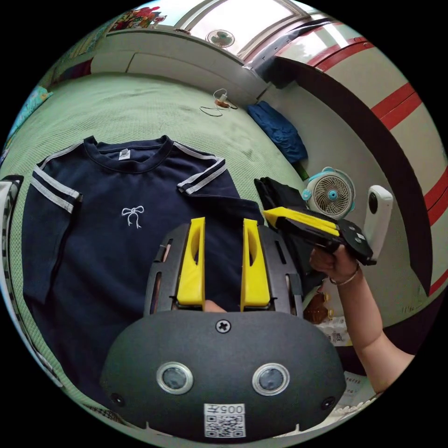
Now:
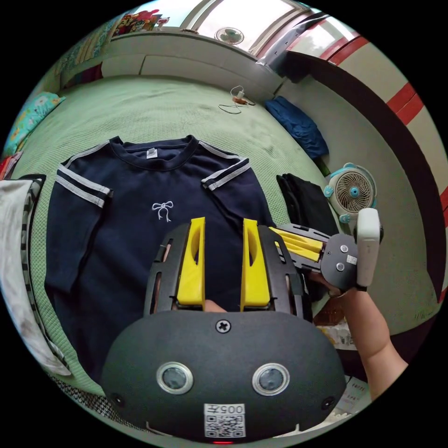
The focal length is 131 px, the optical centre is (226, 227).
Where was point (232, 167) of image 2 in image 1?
[208, 170]
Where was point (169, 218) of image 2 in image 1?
[139, 224]
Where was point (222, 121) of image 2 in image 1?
[202, 123]
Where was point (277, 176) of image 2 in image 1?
[255, 179]
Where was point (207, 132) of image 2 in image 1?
[185, 133]
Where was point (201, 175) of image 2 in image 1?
[175, 178]
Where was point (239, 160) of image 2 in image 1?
[215, 162]
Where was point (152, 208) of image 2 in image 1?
[122, 213]
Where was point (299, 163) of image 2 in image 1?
[278, 167]
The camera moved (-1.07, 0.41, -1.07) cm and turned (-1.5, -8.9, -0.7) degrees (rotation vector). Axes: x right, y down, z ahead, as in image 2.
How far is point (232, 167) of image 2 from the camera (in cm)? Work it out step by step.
Match in image 1: (208, 170)
Lens distortion: small
Without the rotation = (208, 170) rotated by (1.5, 8.9, 0.7) degrees = (229, 166)
Parallax in x = 229 - 232 = -3 px, too small to triangulate
Depth by eye ≈ 29.1 cm
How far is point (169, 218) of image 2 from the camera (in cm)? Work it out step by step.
Match in image 1: (139, 224)
Lens distortion: too large to triangulate
Depth by eye ≈ 21.5 cm
